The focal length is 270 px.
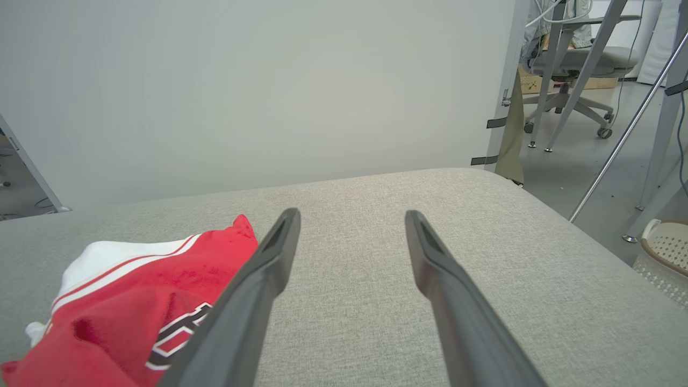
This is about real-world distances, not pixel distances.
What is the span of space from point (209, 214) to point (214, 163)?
32.2 cm

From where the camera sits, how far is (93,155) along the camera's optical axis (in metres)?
0.644

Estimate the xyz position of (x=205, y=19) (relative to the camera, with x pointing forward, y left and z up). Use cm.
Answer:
(50.1, 27.0, 33.9)

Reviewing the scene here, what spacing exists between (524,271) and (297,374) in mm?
228

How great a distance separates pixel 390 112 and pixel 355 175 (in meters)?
0.175

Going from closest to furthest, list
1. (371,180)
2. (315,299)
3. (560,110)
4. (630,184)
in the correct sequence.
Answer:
1. (315,299)
2. (371,180)
3. (630,184)
4. (560,110)

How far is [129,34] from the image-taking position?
0.511m

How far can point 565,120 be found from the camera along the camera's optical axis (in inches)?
52.61

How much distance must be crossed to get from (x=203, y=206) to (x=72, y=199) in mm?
626

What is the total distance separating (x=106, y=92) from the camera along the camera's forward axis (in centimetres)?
56.7

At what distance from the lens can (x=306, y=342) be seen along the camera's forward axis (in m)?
0.203

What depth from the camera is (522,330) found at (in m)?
0.205

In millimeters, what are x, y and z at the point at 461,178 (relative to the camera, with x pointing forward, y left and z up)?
(439, -196, 23)

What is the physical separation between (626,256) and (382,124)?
80.3 centimetres

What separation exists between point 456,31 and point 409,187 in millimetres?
351

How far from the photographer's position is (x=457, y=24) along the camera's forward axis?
51.0cm

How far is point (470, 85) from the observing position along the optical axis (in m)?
0.567

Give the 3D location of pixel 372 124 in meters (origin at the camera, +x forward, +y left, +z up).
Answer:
(0.609, -0.067, 0.156)

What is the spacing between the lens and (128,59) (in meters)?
0.535

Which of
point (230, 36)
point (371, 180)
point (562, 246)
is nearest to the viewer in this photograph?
point (562, 246)

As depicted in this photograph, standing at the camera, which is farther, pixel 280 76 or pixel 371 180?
pixel 280 76

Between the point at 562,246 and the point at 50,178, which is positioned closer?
the point at 562,246

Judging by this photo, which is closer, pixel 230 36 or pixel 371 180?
pixel 371 180
